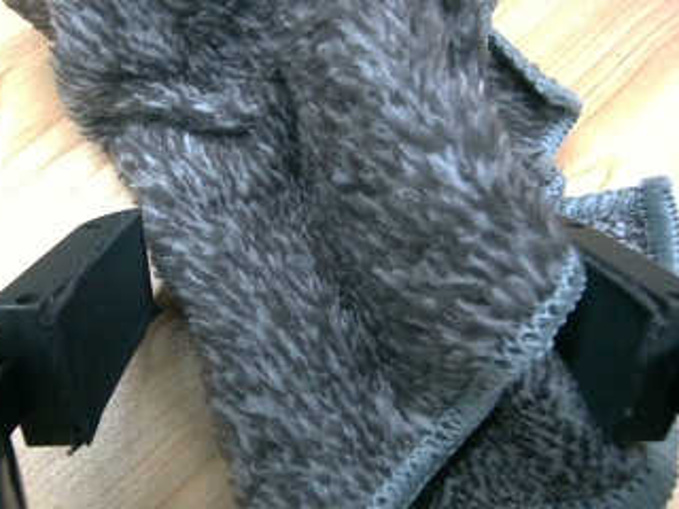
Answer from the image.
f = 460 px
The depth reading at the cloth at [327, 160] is 7.4 cm.
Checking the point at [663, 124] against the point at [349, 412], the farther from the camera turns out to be the point at [663, 124].
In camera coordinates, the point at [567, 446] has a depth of 6.5 cm.
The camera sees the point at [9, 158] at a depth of 10.6 cm.
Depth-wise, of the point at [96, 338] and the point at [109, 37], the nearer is the point at [96, 338].
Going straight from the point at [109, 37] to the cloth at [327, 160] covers 5.4 cm.
